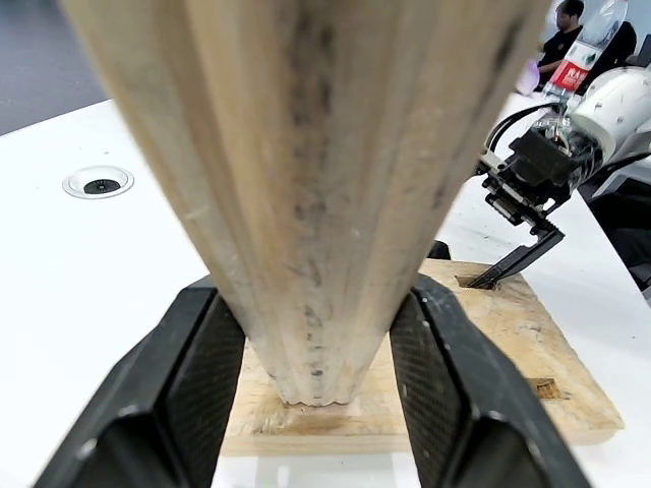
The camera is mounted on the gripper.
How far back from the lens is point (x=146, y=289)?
~20.7 centimetres.
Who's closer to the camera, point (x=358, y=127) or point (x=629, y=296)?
Point (x=358, y=127).
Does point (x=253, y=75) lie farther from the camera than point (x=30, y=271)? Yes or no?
No.
